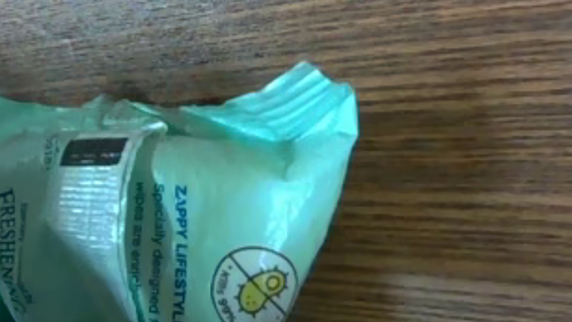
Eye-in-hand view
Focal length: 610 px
Where along the depth axis is the spot at pixel (321, 43), counting from the camera? Answer: The distance from the camera to the spot at pixel (321, 43) comes out to 10.4 centimeters.
With the spot at pixel (148, 220) as zero, what's the depth of the spot at pixel (436, 259)? Answer: Subtracting the depth of the spot at pixel (148, 220) from that of the spot at pixel (436, 259) gives 2.7 centimeters.
Depth estimate for the spot at pixel (502, 49), please. Answer: The estimated depth of the spot at pixel (502, 49) from the camera is 9.4 centimeters.
Estimate how far from the lens the spot at pixel (112, 40) is. Answer: Relative to the camera, the spot at pixel (112, 40) sits at a depth of 11.9 centimeters.
how far between the spot at pixel (436, 259) and the spot at pixel (112, 40) Answer: The Euclidean distance from the spot at pixel (436, 259) to the spot at pixel (112, 40) measures 7.5 centimeters.
